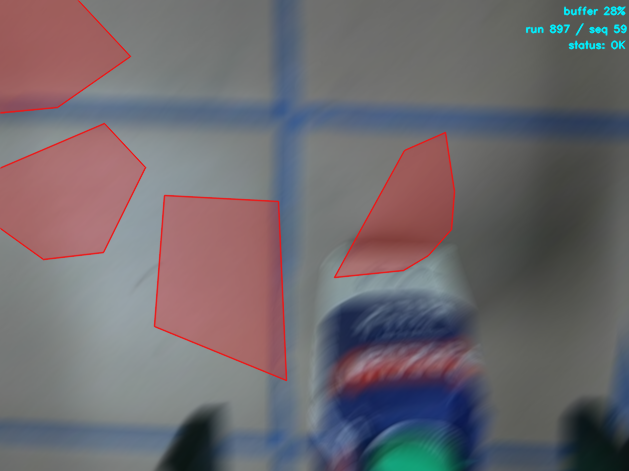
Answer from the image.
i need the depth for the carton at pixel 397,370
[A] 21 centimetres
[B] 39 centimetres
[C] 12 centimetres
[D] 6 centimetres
[A]
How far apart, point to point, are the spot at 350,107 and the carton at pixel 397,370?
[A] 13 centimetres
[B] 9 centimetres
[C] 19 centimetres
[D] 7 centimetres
[C]
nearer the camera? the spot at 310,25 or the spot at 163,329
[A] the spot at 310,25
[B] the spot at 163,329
[A]
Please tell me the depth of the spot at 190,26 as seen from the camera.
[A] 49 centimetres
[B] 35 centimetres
[B]
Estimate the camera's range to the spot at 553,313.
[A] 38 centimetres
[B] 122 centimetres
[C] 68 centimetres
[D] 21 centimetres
[A]
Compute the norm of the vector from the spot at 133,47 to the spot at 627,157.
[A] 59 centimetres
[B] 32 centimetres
[B]
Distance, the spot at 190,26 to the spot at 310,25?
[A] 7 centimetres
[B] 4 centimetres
[A]
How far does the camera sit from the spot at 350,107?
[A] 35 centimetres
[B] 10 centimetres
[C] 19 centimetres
[A]
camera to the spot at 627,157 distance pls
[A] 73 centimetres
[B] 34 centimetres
[B]
